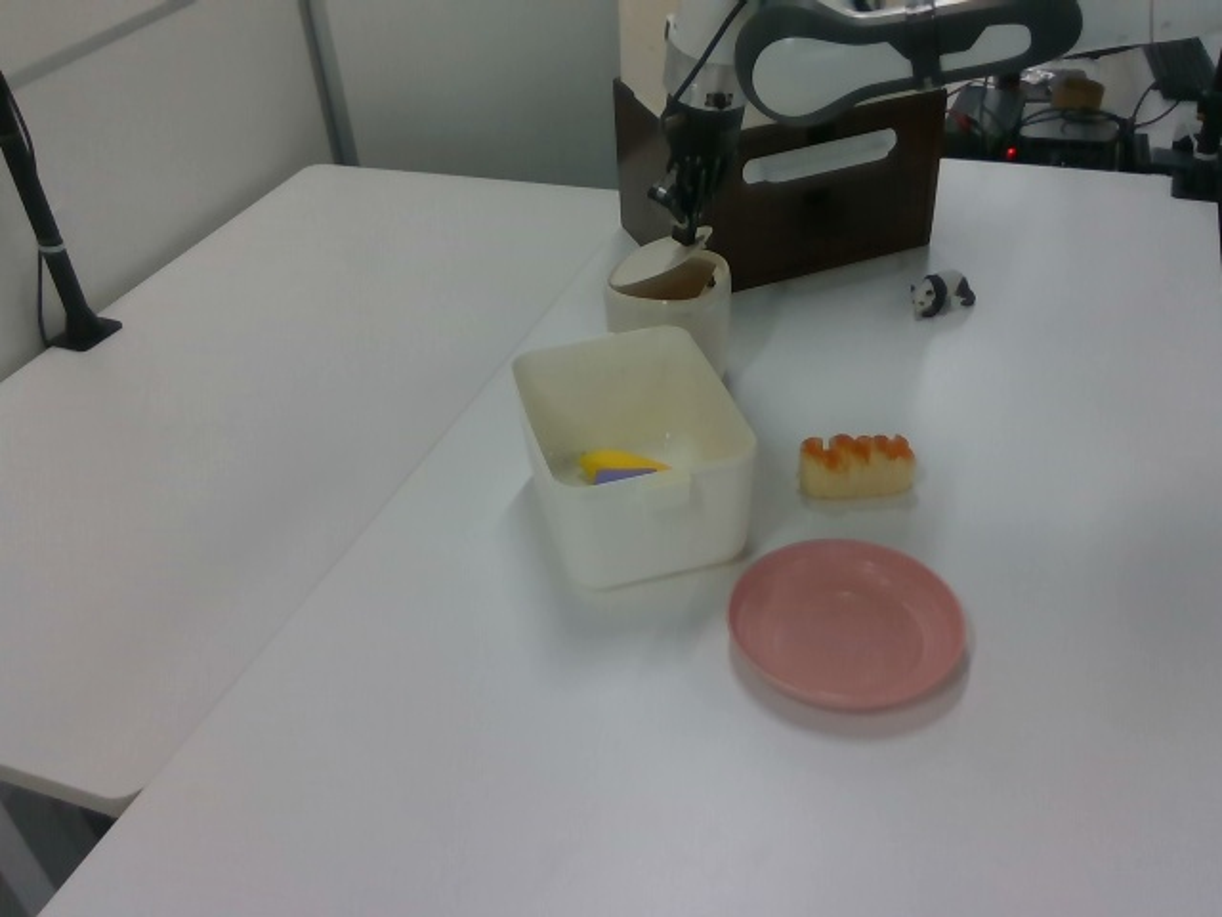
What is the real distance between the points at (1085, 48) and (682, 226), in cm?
43.5
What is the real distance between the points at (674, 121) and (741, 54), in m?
0.167
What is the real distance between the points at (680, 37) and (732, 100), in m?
0.074
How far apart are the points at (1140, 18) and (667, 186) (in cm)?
43.7
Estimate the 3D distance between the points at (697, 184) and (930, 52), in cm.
31.1
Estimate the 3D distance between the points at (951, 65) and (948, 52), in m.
0.012
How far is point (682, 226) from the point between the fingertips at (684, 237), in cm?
2.9
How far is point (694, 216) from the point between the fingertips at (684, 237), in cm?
4.2
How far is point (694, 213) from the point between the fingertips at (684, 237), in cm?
4.8
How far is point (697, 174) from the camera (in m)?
1.145
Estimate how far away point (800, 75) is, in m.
0.915
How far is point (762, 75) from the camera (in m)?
0.926
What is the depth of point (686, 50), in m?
1.033
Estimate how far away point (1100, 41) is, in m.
0.888
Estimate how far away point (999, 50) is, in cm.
88.0
